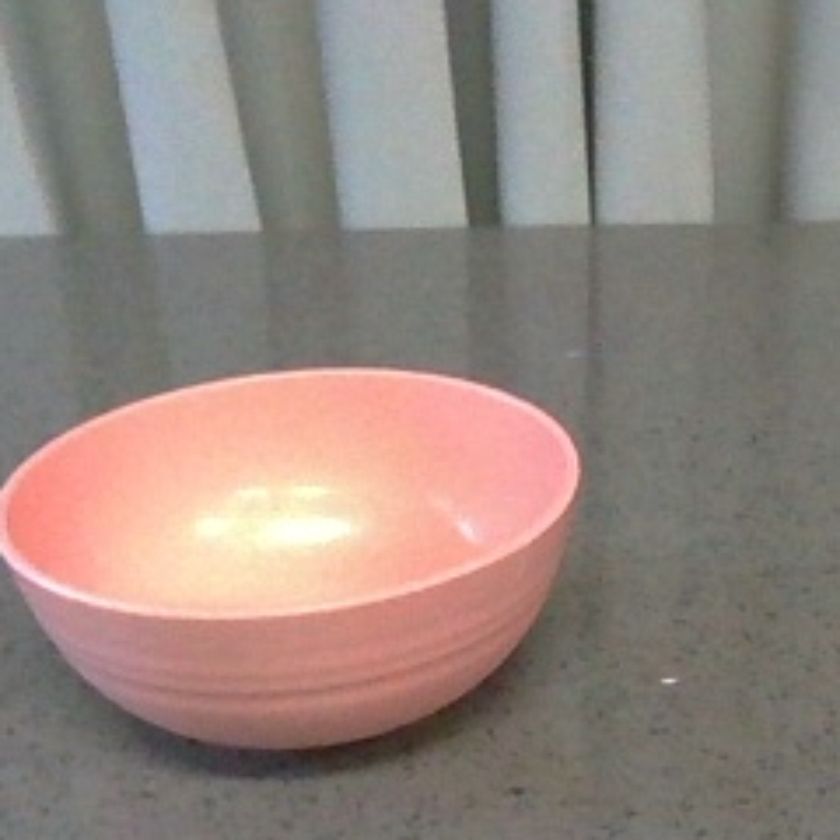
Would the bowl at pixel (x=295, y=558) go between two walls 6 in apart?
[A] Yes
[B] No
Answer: A
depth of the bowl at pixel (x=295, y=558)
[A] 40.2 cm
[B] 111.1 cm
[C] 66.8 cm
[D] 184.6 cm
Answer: A
